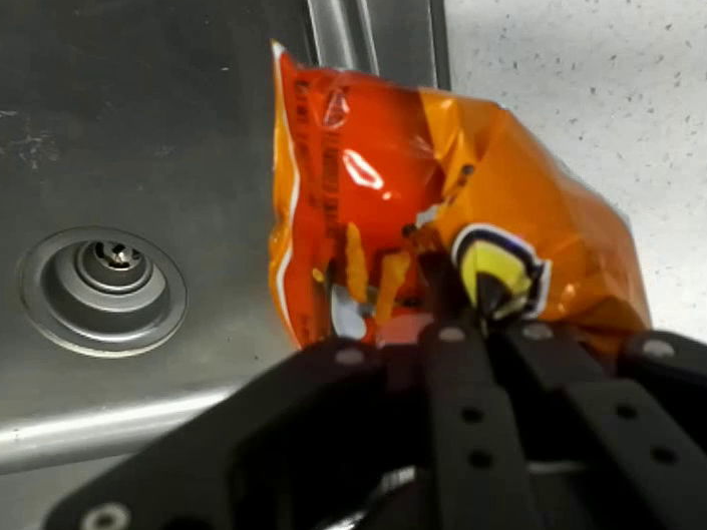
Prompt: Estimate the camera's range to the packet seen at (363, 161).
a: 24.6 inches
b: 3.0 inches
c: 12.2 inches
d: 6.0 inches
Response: d

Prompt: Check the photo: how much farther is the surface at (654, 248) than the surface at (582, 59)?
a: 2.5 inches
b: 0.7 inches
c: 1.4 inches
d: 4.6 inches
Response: a

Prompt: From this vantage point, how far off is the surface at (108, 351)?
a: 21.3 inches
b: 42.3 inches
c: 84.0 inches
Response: a

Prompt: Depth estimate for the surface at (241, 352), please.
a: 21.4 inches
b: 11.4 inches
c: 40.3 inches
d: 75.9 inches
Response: a

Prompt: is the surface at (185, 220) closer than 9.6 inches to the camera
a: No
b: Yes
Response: a

